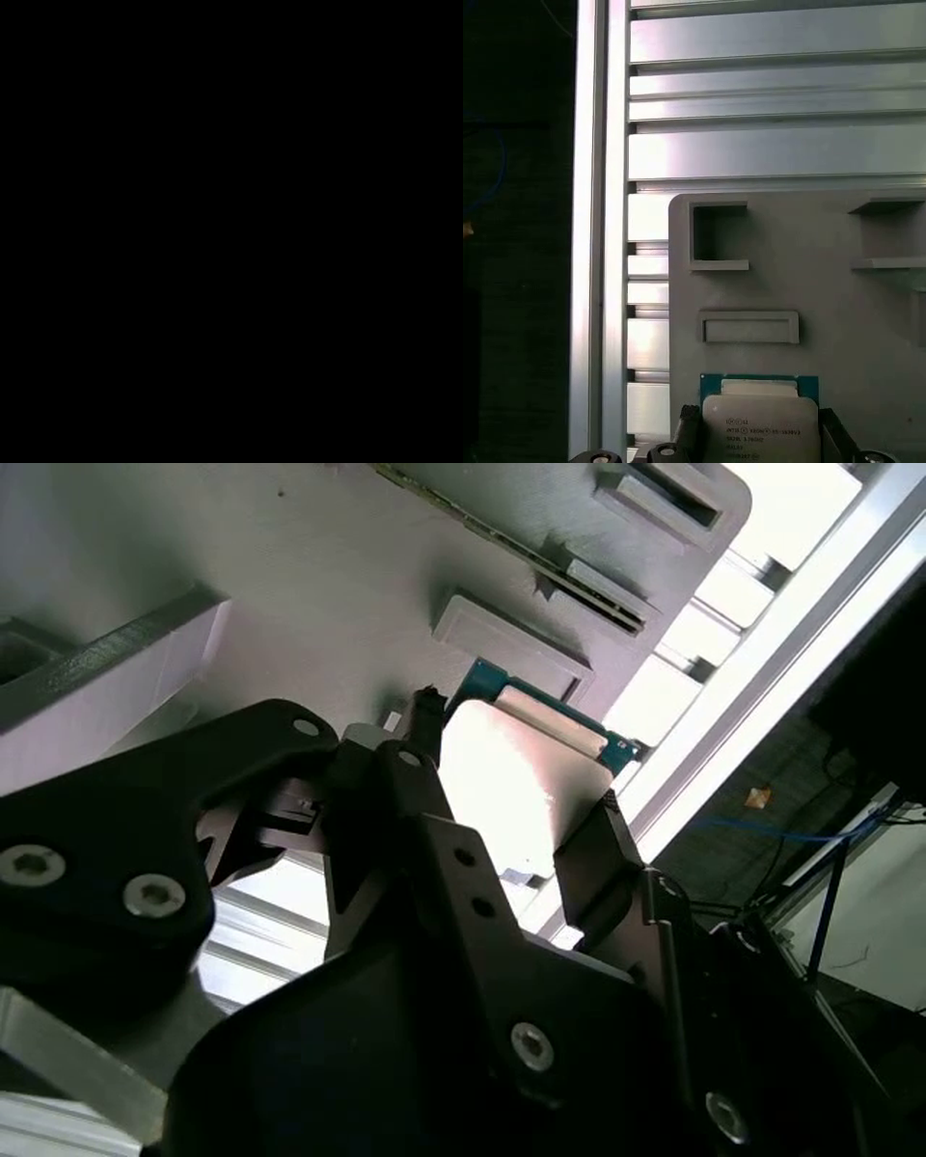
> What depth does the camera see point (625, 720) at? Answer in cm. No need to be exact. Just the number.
23
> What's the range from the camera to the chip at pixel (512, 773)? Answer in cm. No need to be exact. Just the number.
14
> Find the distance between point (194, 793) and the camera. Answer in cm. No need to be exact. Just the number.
8
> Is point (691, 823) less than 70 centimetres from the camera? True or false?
false
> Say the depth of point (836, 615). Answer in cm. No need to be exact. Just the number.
21
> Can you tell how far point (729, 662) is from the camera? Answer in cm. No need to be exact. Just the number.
22
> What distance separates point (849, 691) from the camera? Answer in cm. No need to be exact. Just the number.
97
